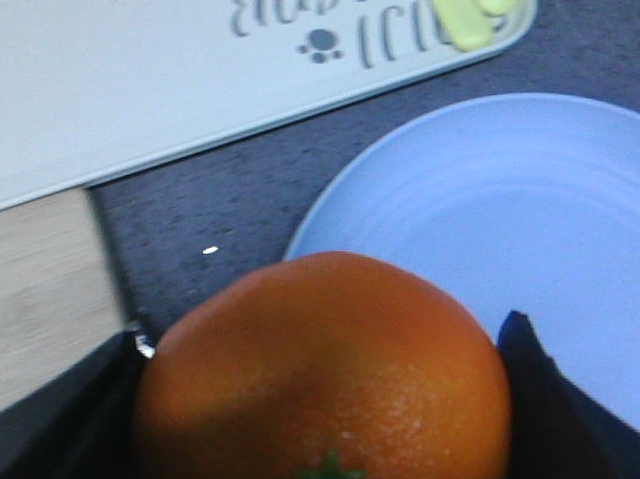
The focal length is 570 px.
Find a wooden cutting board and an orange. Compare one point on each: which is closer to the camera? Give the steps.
Wooden cutting board: at (36, 294), depth ≈ 21.5 cm
Orange: at (324, 407), depth ≈ 8.5 cm
Depths: 8.5 < 21.5
Closer: orange
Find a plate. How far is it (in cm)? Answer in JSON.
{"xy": [557, 208], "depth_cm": 25.7}
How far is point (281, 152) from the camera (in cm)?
26.2
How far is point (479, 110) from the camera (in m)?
0.243
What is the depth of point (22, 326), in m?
0.211
